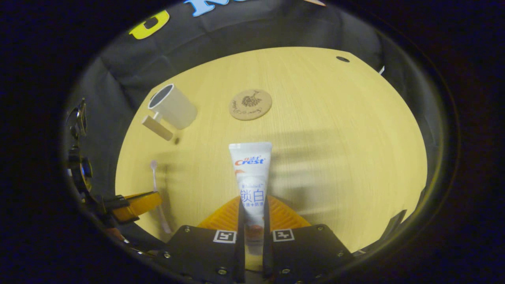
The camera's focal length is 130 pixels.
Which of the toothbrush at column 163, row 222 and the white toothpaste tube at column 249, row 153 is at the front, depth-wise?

the white toothpaste tube

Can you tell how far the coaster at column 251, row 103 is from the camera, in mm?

255 millimetres

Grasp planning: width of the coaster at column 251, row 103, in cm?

9.4 centimetres

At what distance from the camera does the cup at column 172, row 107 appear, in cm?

20.8 centimetres

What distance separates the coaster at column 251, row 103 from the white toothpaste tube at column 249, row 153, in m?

0.170 metres

